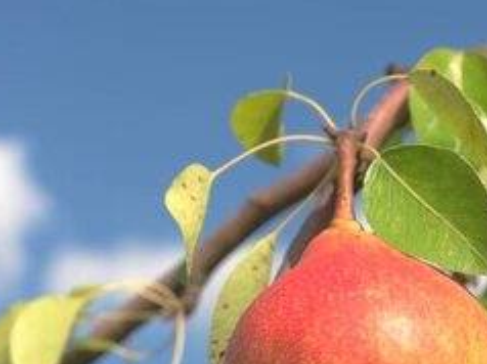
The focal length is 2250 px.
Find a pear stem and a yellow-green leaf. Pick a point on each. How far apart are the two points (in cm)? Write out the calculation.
Pear stem: pixel (344, 178), depth ≈ 58.5 cm
Yellow-green leaf: pixel (238, 295), depth ≈ 62.0 cm
Gap across the image ≈ 4.5 cm
Depth gap = 62.0 - 58.5 = 3.5 cm
Distance = √(gap across the image² + depth gap²) = √(4.5² + 3.5²) = 5.7 cm
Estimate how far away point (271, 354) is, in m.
0.52
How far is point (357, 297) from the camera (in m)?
0.53
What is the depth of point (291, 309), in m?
0.53
